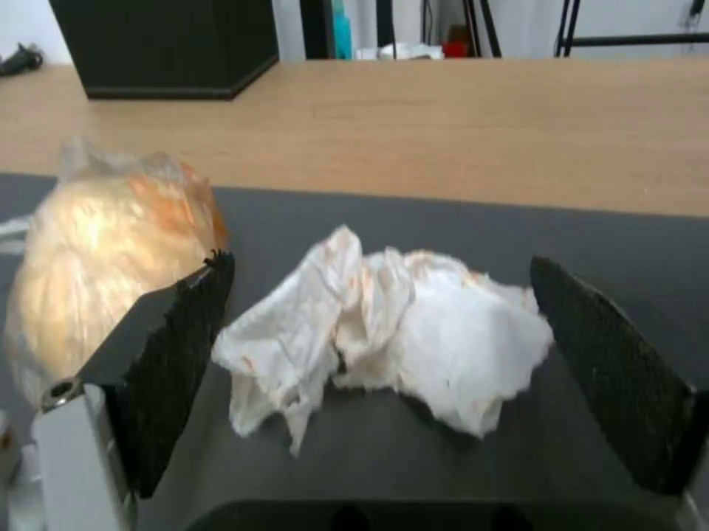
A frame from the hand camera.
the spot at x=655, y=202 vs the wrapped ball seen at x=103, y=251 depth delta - 8 cm
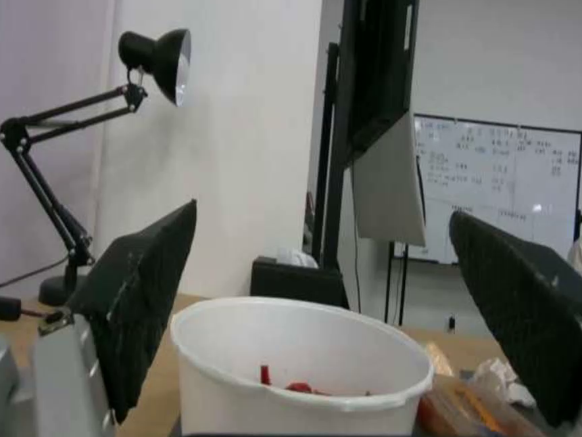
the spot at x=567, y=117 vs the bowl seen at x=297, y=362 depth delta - 246 cm
